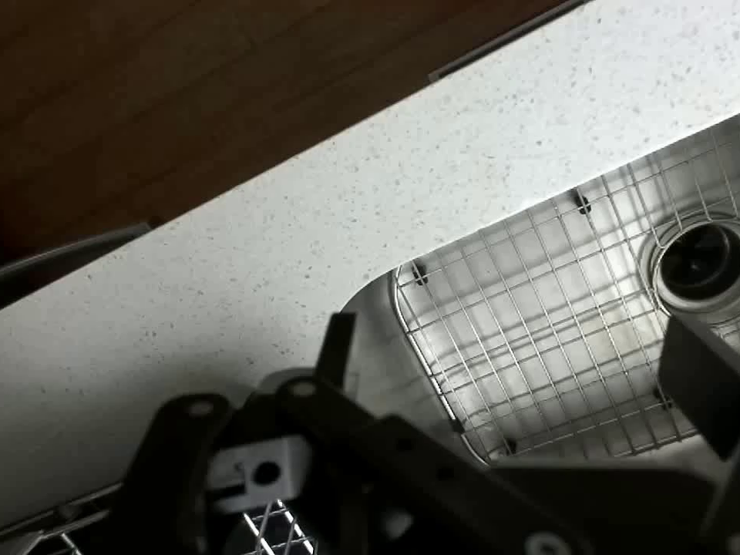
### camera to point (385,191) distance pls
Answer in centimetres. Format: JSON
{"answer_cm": 38.7}

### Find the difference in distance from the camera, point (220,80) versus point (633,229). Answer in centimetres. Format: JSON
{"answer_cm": 78.8}

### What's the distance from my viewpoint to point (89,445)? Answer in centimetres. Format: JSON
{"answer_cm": 49.7}

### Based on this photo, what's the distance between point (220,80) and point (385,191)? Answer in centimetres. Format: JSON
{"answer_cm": 115.1}

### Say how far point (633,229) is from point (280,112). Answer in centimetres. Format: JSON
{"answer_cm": 99.8}

